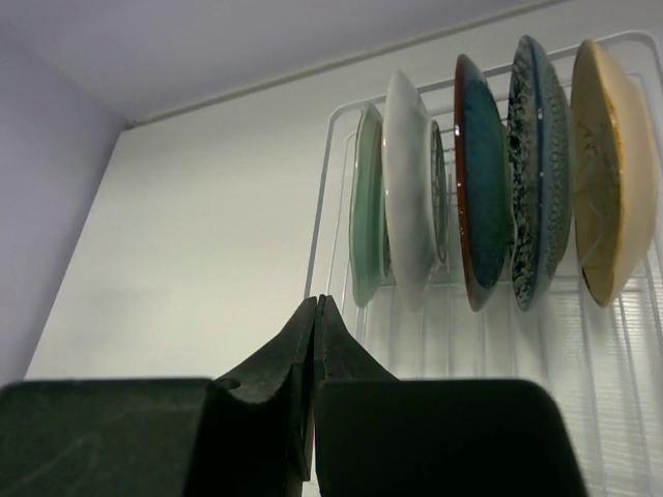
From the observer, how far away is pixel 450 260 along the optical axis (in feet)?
1.483

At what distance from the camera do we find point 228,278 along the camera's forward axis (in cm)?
59.0

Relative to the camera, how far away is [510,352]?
38.9 centimetres

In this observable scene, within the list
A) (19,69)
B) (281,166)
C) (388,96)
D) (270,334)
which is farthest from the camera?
(19,69)

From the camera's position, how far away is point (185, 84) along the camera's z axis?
822mm

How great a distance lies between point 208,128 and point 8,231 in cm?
40.8

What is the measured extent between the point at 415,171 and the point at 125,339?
0.556 meters

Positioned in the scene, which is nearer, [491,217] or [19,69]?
[491,217]

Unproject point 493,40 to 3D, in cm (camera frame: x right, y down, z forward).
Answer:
(21.6, -28.5, 54.8)

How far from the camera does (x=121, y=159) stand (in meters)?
0.873

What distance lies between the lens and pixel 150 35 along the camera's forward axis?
715mm

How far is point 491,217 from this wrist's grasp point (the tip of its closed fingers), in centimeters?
15.5

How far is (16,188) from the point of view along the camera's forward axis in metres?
0.750

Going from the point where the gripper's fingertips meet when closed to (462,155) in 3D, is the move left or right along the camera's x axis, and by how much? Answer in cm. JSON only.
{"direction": "right", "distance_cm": 8.3}

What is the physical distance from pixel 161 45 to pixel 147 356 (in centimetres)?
54.6

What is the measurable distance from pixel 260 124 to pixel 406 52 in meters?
0.265

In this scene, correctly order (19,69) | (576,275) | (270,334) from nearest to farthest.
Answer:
(576,275) → (270,334) → (19,69)

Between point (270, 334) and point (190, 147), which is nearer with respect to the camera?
point (270, 334)

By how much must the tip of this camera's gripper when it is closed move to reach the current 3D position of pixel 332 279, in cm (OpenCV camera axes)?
(0.3, 1.5, 36.4)

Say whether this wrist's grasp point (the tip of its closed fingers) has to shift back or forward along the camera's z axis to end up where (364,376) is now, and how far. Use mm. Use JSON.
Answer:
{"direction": "back", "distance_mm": 69}

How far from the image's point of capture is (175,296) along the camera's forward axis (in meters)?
0.624

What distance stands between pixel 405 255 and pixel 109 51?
765 millimetres

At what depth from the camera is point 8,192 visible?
0.739 meters

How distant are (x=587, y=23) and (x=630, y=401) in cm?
43.7

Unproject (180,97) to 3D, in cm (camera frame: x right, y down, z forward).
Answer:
(-32.2, -32.4, 85.7)

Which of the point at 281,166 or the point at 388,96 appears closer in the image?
the point at 388,96

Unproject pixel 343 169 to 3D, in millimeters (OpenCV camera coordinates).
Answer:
(14, -116, 577)
